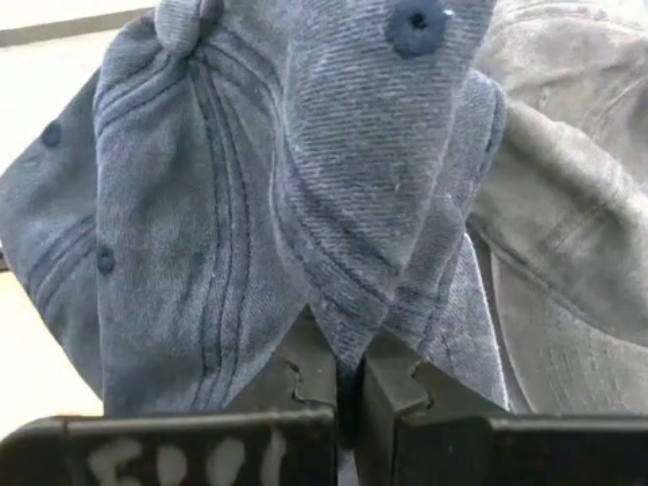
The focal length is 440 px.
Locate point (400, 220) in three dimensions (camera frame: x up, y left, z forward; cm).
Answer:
(0.4, -1.4, 8.3)

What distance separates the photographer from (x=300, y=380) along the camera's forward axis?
6.8 cm

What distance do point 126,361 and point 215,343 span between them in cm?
2.7

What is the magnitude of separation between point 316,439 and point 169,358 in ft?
0.299

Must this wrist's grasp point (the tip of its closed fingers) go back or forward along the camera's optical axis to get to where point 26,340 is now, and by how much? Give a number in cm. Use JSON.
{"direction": "forward", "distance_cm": 29.4}

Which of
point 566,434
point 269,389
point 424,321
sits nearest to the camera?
point 566,434

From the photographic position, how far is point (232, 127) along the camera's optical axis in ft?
0.391

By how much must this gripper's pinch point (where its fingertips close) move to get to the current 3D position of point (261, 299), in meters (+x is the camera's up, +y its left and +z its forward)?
(0.006, 0.020, 0.002)

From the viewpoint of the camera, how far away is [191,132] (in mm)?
122

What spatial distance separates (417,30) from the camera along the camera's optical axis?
7.8 cm

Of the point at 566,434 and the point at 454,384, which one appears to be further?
the point at 454,384

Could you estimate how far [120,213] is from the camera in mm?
120

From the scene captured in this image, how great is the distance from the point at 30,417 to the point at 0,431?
2.6 cm

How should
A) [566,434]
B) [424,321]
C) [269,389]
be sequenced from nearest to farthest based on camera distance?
[566,434] < [269,389] < [424,321]

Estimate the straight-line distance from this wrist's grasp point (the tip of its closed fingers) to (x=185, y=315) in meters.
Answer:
0.042

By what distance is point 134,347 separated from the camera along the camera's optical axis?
0.118 meters

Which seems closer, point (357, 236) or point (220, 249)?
point (357, 236)

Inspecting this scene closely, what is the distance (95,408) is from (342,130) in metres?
0.418

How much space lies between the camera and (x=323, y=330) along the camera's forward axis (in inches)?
3.31

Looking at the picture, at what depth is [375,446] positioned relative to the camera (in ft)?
0.234

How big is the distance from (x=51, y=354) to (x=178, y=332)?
1.226ft

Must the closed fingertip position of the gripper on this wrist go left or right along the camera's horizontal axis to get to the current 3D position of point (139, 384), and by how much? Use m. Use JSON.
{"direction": "left", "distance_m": 0.056}

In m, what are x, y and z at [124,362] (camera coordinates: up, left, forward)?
(-0.033, 0.056, 0.118)

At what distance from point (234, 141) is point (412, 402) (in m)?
0.085

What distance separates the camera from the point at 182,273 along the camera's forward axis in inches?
4.67

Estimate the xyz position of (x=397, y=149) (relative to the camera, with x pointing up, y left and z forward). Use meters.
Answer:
(0.017, -0.013, 0.080)

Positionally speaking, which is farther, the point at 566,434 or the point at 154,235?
the point at 154,235
